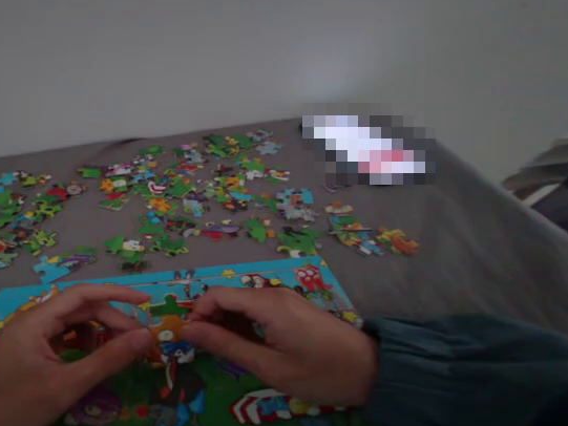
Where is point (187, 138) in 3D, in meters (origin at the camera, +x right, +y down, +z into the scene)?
(-0.128, -0.137, 0.444)

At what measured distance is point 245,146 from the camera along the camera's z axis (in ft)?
1.494

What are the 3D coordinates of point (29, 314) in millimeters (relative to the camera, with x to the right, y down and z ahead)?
(-137, 77, 156)

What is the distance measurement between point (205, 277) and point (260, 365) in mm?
125

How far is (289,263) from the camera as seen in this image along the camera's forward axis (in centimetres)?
33.5

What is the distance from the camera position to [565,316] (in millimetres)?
353

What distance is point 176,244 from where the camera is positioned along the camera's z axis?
1.047ft

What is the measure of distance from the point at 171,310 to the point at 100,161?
29.0 cm

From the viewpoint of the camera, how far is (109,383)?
0.218 m

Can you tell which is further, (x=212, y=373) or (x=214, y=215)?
(x=214, y=215)

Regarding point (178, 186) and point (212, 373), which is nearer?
point (212, 373)

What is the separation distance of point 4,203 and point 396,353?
38.5 centimetres

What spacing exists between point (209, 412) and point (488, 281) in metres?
0.275

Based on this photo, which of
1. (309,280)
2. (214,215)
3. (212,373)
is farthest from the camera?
(214,215)

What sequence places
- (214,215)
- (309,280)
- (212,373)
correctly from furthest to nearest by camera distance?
(214,215) > (309,280) > (212,373)

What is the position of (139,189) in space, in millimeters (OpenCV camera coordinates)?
(-163, -37, 363)

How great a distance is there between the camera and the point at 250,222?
36.2 cm

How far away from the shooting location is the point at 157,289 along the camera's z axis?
281 millimetres

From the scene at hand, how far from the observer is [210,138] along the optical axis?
45.4 centimetres

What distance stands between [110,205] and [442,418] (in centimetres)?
32.2

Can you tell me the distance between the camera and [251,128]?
48.0 centimetres

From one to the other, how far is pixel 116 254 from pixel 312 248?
0.191 meters
